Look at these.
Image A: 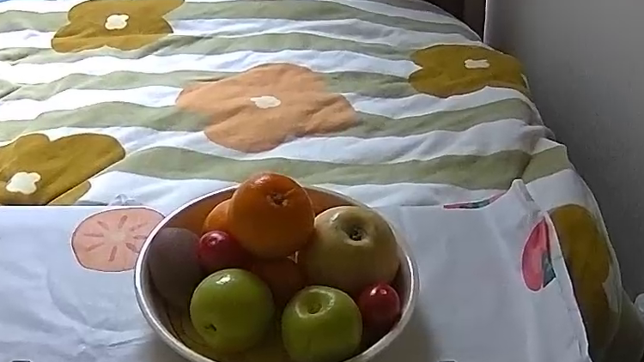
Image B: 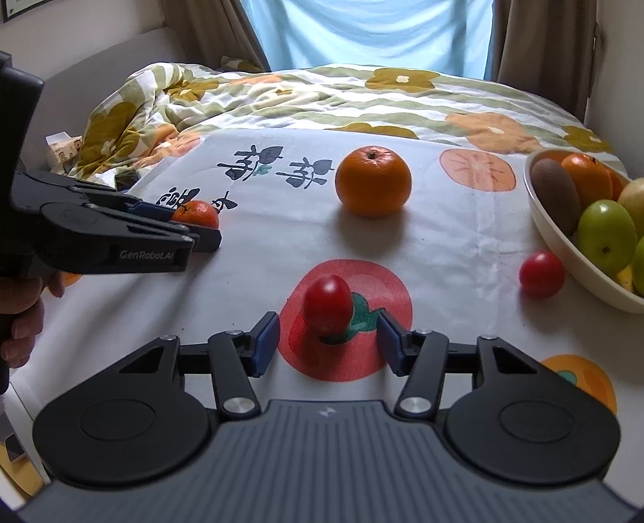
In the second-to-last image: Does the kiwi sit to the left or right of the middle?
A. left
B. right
A

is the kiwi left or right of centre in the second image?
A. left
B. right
B

